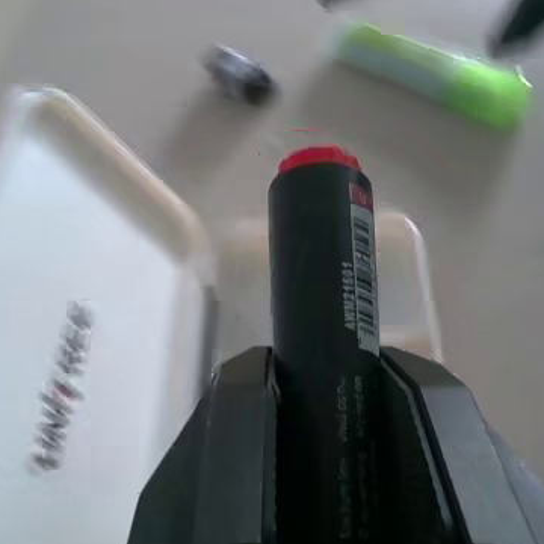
> width check, the lime-green marker at column 487, row 91 vs 4 centimetres: is it wider
no
> How far back from the lens is the lime-green marker at column 487, row 91? Say it as you would aloud.
thirty-one centimetres
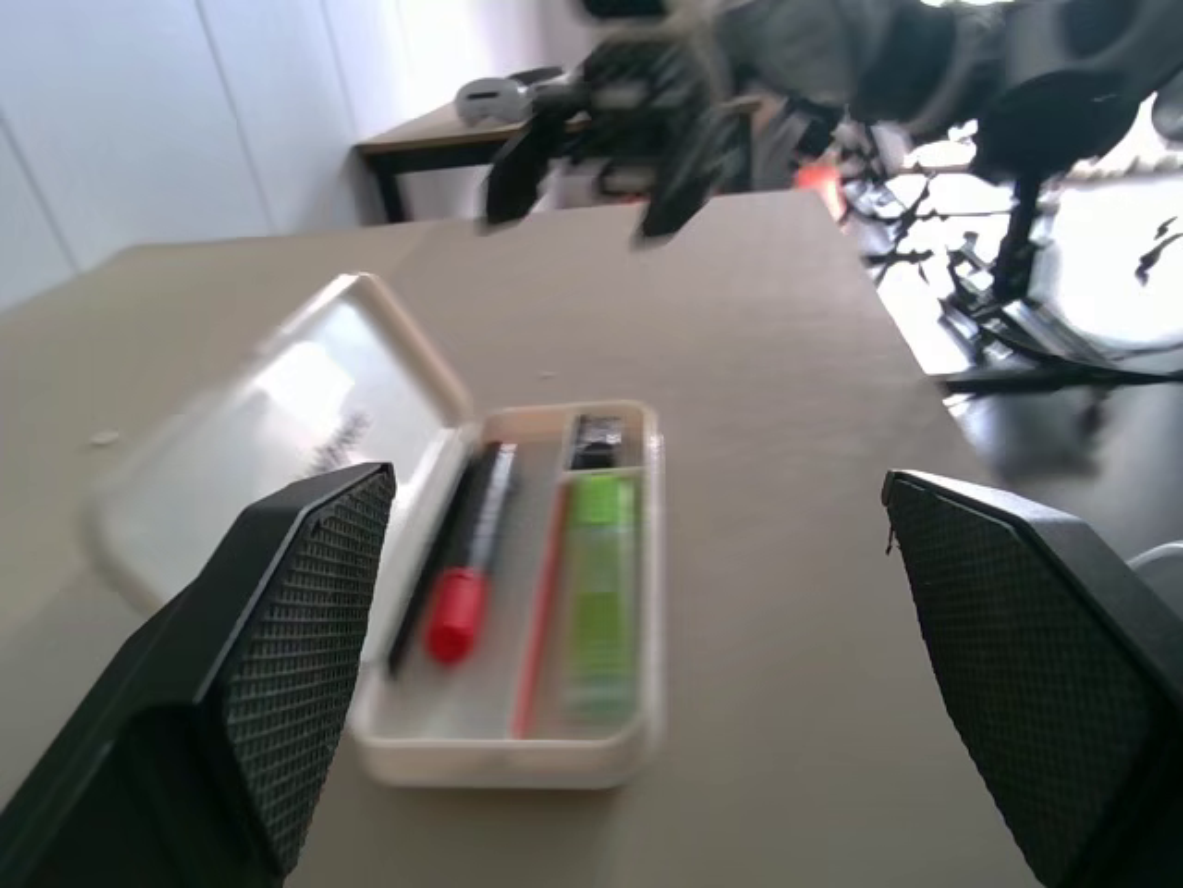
> How far back from the lens is the red marker at column 463, row 587? Say it as you would aloud.
twenty-seven centimetres
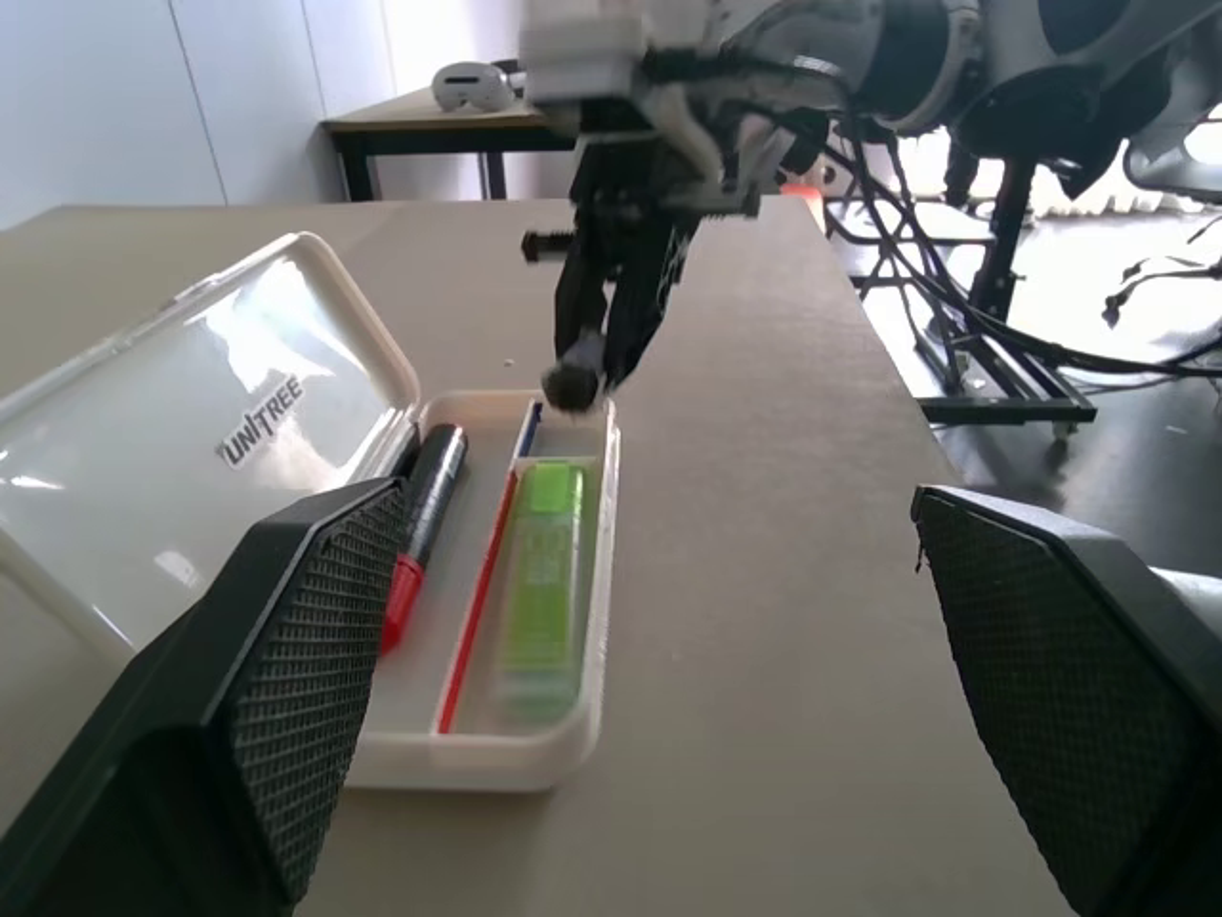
> How far back from the lens is the red marker at column 440, row 463? Say it as you would aloud.
thirty-one centimetres
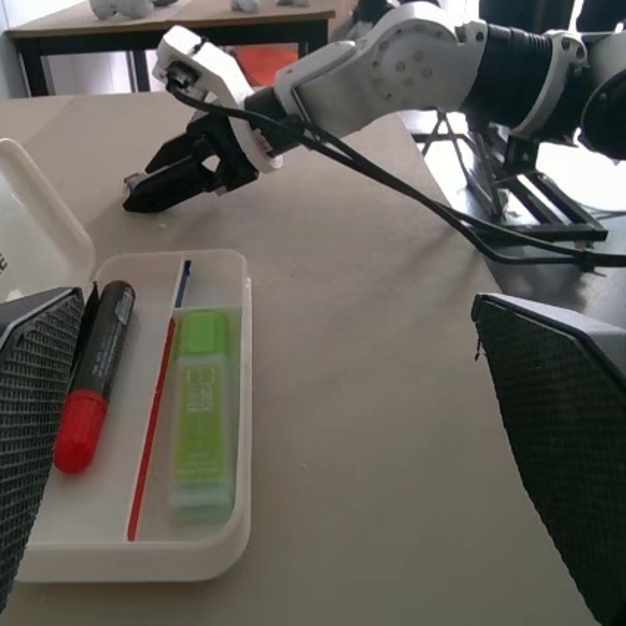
> How far back from the lens is the red marker at column 87, row 401? Say it as you would aloud.
twenty-six centimetres
